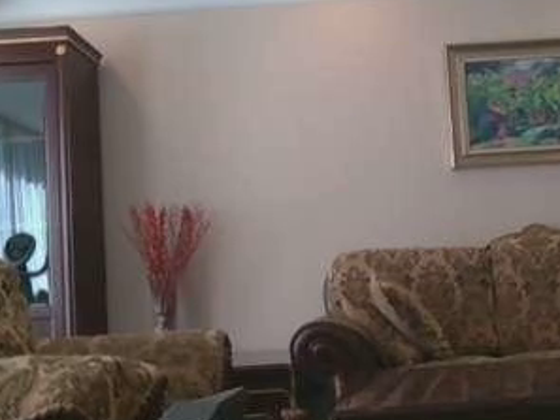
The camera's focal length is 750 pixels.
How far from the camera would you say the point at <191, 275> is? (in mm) It's 3733 mm away.
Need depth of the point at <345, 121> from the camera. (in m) 3.721 m.
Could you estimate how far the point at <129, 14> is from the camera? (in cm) 393.6 cm from the camera.
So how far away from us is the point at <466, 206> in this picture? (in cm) Depth: 359.0 cm.
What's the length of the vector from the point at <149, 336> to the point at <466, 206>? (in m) Around 1.851 m, point to point.
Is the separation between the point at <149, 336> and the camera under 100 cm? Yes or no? No
